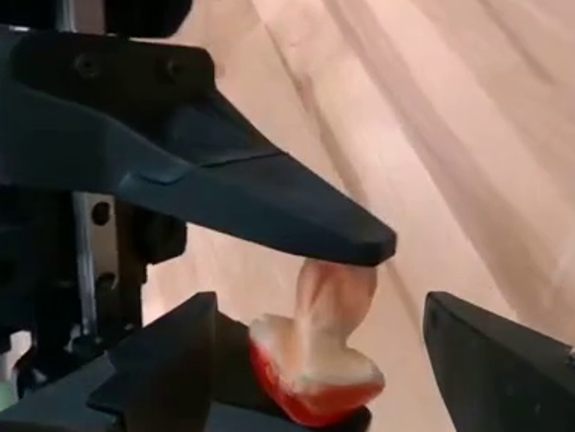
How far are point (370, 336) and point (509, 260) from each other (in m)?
0.084

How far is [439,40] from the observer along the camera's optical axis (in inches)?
11.29

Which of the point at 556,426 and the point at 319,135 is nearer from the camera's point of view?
the point at 556,426

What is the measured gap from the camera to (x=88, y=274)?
0.129 m

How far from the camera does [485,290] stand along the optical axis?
0.238 metres

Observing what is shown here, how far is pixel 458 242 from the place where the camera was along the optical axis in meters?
0.252

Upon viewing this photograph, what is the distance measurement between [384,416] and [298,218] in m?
0.207

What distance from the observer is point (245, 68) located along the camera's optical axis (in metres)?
0.399

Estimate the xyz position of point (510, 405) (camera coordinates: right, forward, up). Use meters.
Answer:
(0.035, 0.075, -0.029)

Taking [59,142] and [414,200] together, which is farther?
[414,200]

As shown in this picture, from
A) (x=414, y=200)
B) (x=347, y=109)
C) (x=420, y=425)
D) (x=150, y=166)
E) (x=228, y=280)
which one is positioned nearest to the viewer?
(x=150, y=166)

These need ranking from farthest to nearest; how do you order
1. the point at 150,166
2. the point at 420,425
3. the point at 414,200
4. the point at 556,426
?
the point at 414,200, the point at 420,425, the point at 150,166, the point at 556,426

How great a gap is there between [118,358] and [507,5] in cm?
27.4

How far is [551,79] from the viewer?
24.1 cm

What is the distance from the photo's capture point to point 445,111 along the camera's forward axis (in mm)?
274

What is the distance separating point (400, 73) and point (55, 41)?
0.238 metres

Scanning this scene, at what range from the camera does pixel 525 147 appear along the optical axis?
24.1 centimetres

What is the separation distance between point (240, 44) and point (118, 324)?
32.3cm

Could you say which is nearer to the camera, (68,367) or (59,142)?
(59,142)

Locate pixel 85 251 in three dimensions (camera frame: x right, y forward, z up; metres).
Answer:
(-0.054, 0.128, -0.009)

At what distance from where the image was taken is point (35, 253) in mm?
121

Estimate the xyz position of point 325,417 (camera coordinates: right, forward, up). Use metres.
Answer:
(0.007, 0.087, -0.037)

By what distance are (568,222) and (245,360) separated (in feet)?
0.575
